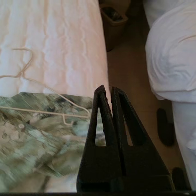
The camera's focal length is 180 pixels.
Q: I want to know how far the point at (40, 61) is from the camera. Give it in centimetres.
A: 54.0
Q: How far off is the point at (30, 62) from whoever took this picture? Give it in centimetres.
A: 52.9
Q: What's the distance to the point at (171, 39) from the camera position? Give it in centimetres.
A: 83.4
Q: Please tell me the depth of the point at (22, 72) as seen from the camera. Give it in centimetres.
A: 50.4
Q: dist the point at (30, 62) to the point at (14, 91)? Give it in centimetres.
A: 11.2
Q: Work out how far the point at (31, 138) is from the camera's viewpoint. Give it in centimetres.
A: 35.1
